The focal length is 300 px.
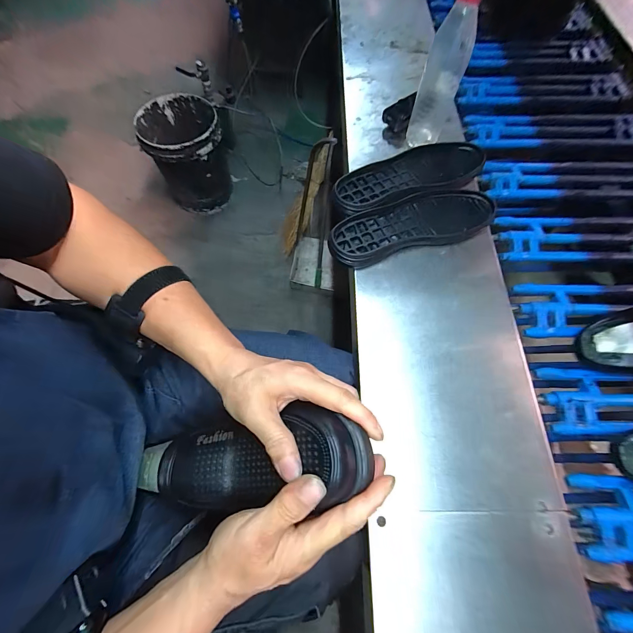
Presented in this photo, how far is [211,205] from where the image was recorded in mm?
1444

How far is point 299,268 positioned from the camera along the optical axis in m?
1.357

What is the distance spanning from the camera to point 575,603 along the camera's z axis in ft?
1.048

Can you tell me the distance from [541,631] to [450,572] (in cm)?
9.8

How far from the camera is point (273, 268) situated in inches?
54.18

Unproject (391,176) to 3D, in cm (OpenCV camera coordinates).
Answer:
(13.6, -25.5, 54.9)

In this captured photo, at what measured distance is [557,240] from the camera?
1.798ft

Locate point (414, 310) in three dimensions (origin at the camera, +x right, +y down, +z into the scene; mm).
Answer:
(147, -9, 453)

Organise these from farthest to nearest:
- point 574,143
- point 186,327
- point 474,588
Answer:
point 574,143, point 474,588, point 186,327

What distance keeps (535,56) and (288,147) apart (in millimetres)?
1235

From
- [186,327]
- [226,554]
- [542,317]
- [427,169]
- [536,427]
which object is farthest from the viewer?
[427,169]

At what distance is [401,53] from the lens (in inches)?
28.62

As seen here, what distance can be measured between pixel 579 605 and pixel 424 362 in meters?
0.290

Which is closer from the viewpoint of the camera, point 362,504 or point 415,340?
point 362,504

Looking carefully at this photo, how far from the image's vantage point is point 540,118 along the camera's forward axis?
66.6 cm

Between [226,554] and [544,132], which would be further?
[544,132]

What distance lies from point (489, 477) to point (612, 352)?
10.20 inches

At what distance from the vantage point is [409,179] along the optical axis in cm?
54.6

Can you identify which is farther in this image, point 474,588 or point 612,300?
point 612,300

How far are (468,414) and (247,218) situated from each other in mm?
1377

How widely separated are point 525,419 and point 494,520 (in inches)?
5.05

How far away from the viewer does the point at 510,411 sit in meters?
0.396

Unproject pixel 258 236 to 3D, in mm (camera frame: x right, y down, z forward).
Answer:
(-277, -386, 1447)
